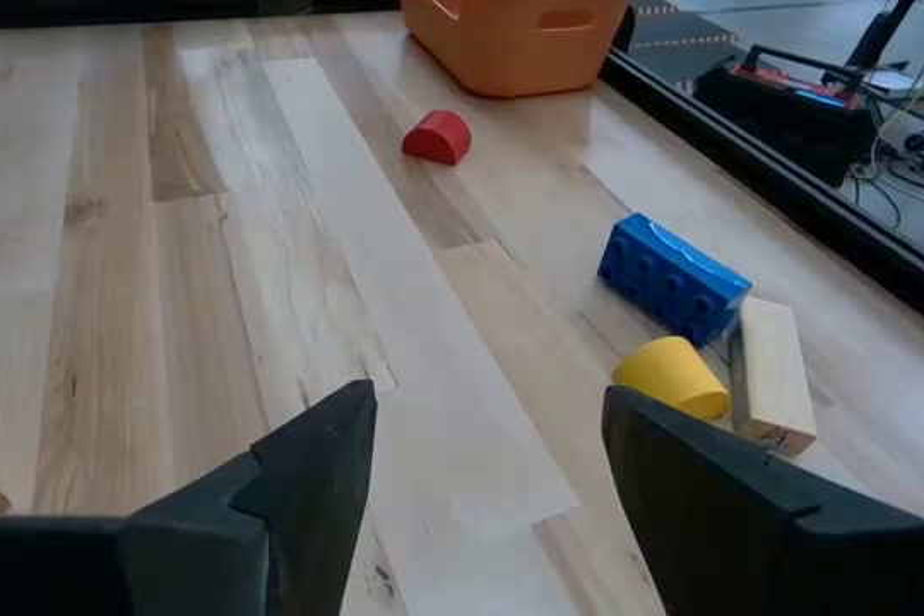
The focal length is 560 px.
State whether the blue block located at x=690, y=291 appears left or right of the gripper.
right
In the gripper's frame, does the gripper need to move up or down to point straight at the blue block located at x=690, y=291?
down
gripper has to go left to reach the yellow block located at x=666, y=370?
Nope
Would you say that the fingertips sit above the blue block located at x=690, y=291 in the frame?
Nope
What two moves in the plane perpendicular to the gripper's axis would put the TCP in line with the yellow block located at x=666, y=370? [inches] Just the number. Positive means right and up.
3.1, -1.7
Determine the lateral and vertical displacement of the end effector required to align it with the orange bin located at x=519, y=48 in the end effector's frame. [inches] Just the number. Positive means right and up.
1.7, 3.6
